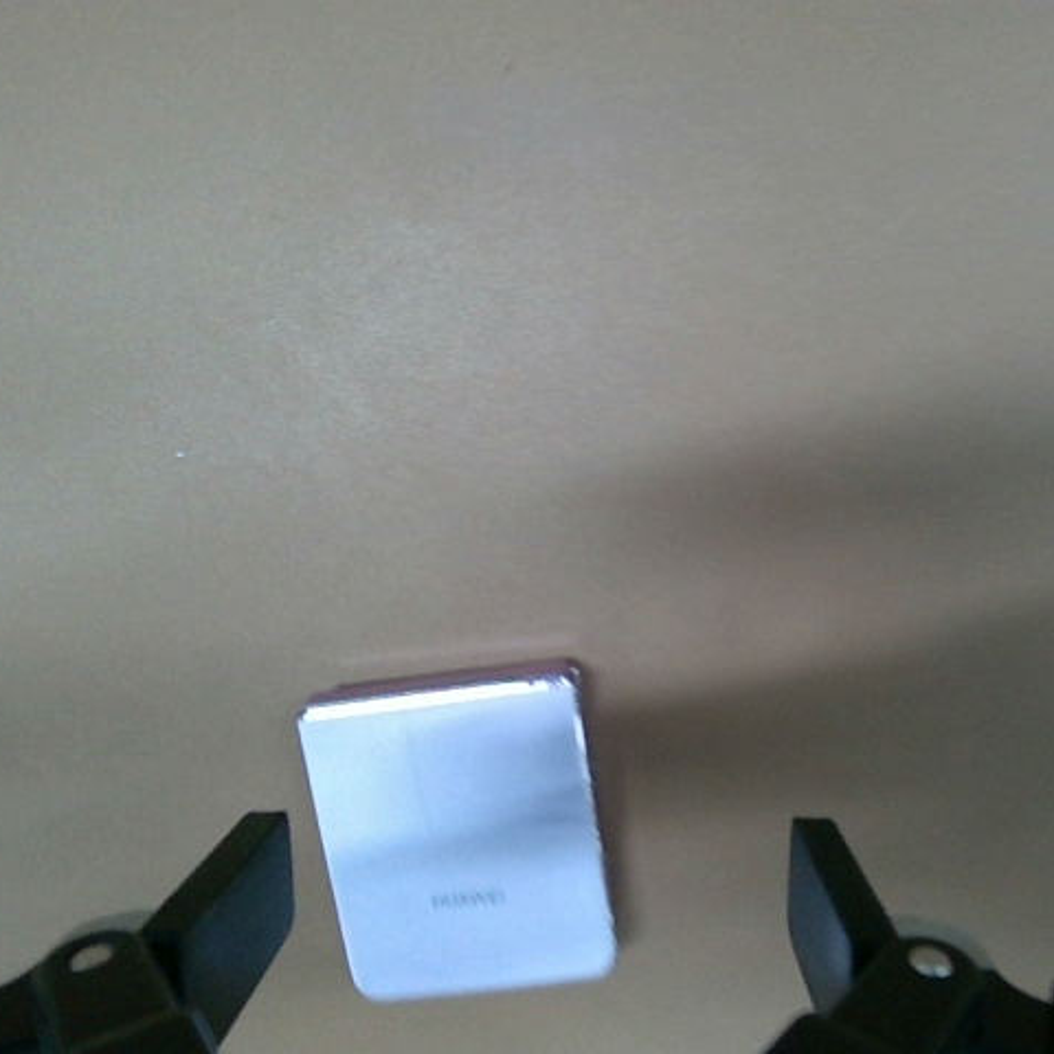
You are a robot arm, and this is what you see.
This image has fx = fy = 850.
The real-world width of the phone is close to 2.9 inches.
